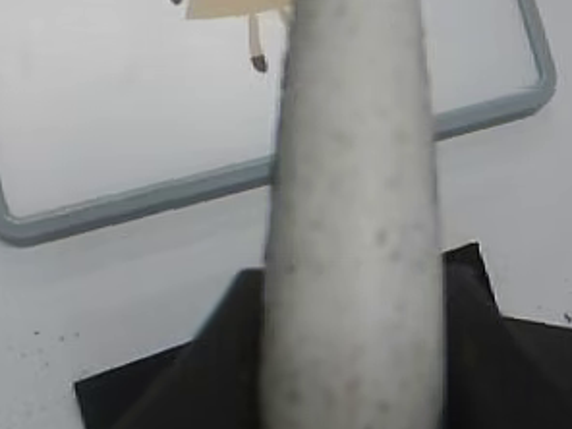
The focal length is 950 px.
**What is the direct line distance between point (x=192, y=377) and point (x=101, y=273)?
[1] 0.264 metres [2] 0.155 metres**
[1] 0.264 metres

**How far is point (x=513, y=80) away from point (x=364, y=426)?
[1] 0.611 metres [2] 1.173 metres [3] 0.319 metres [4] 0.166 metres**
[3] 0.319 metres

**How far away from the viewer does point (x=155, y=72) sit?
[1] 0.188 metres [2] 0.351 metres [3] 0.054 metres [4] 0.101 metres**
[2] 0.351 metres

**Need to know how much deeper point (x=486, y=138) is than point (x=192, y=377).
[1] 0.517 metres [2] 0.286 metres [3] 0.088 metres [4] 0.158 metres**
[2] 0.286 metres

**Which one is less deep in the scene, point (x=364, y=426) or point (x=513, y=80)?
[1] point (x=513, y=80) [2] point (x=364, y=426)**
[2] point (x=364, y=426)

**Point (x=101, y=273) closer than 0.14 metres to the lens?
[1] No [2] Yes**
[1] No

